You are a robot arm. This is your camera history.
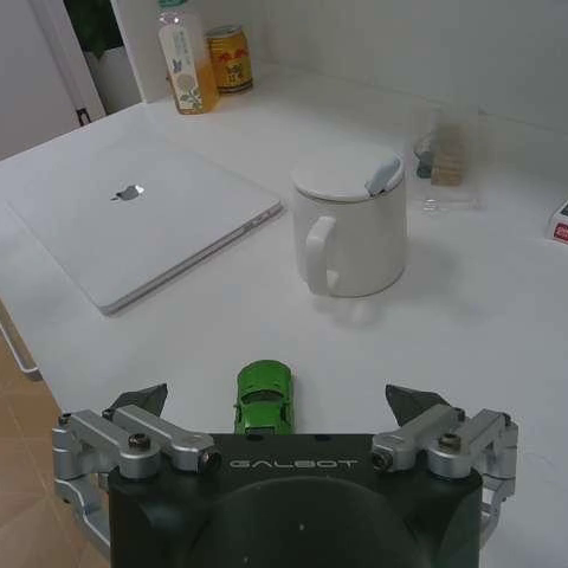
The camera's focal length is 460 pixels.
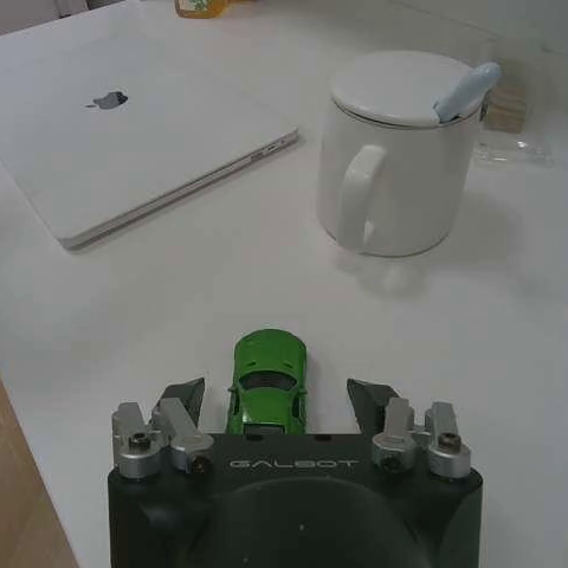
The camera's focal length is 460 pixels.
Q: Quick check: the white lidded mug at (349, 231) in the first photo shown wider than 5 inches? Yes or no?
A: No
